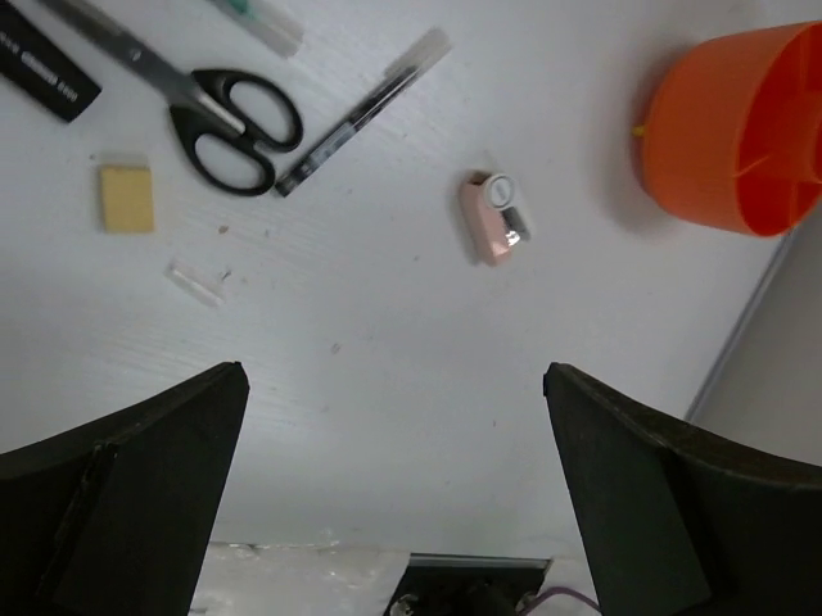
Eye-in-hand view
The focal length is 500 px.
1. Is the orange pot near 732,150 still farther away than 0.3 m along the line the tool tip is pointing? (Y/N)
N
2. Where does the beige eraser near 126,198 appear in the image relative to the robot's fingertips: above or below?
Above
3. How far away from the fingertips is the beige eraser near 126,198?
About 18 cm
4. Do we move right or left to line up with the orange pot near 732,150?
Right
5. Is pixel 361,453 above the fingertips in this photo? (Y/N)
N
